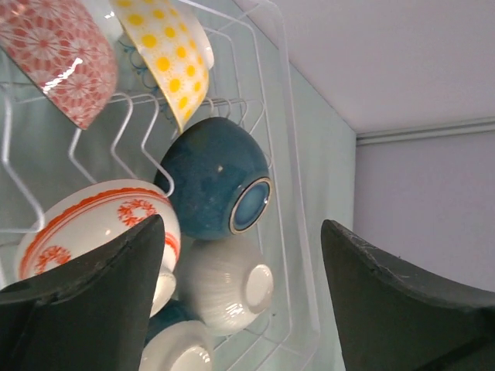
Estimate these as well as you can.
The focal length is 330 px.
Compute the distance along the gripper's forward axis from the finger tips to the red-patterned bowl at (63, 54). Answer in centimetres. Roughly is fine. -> Approx. 7 centimetres
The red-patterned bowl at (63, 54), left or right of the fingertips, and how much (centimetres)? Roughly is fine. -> Left: 9 centimetres
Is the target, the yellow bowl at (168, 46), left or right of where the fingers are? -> Left
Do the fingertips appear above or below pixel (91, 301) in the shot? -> Above
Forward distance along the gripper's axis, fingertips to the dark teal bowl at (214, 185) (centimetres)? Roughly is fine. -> Approx. 10 centimetres
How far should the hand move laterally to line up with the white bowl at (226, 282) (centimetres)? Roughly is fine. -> Left: 2 centimetres
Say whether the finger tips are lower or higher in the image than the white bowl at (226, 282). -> Higher
